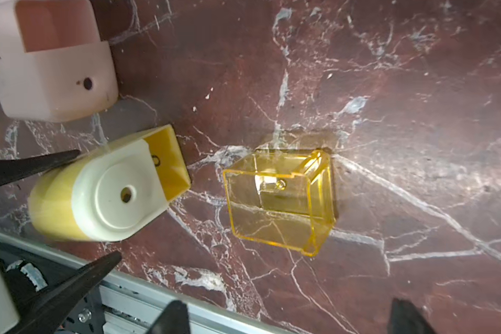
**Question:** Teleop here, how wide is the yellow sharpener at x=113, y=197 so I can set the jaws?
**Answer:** About 5.1 cm.

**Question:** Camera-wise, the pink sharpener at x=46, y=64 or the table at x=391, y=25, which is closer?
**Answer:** The table, it seems.

